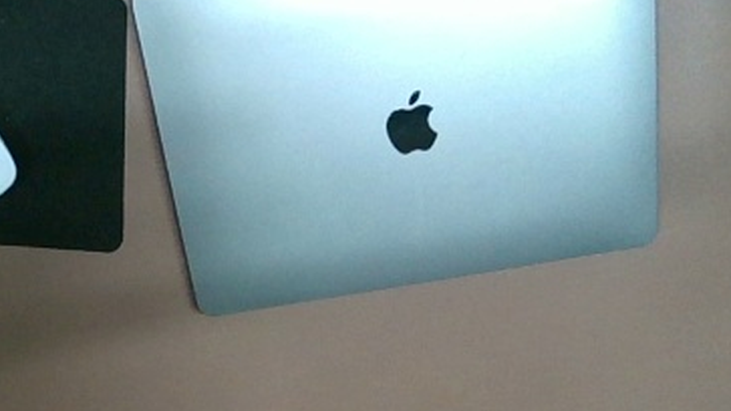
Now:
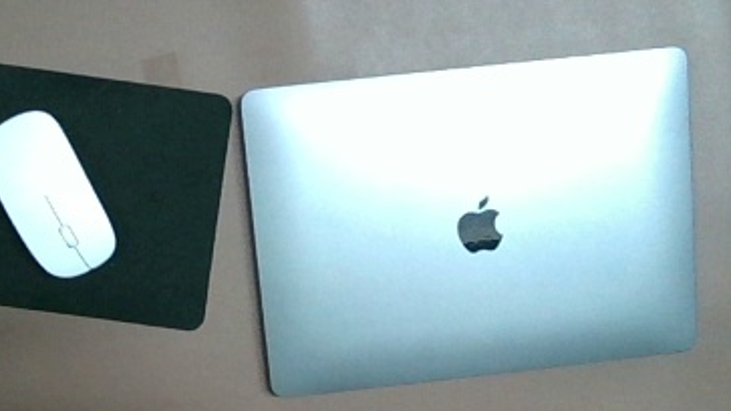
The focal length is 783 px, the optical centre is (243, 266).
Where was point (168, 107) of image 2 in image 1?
[54, 12]
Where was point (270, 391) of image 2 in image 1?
[198, 310]
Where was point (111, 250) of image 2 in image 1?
[13, 176]
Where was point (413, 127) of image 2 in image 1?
[332, 16]
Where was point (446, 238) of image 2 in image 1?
[374, 140]
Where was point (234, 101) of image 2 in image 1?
[127, 0]
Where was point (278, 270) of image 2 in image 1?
[194, 185]
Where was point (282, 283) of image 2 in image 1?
[200, 198]
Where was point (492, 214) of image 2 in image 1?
[424, 110]
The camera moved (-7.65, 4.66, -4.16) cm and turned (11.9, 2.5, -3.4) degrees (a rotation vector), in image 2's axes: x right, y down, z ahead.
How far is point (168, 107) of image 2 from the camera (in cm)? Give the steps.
Same point in image 1: (54, 12)
Lens distortion: small
With the camera's turn undone = (54, 12) rotated by (-11.9, -2.5, 3.4) degrees = (37, 170)
Disparity in x = 37 - 168 = -131 px
Pixels from centre = 37 - 243 = -206 px
Depth = (focal length * move right - pixels from centre * move ahead) / disparity = (783 * (-7.65) - (-206) * (-4.16)) / (-131) = (-5989.95 - 856.96) / (-131) = -6846.91 / (-131) = 52.3 cm
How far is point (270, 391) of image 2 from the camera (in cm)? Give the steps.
Same point in image 1: (198, 310)
Lens distortion: small
With the camera's turn undone = (198, 310) rotated by (-11.9, -2.5, 3.4) degrees = (154, 474)
Disparity in x = 154 - 270 = -116 px
Pixels from centre = 154 - 243 = -89 px
Depth = (focal length * move right - pixels from centre * move ahead) / disparity = (783 * (-7.65) - (-89) * (-4.16)) / (-116) = (-5989.95 - 370.24) / (-116) = -6360.19 / (-116) = 54.8 cm
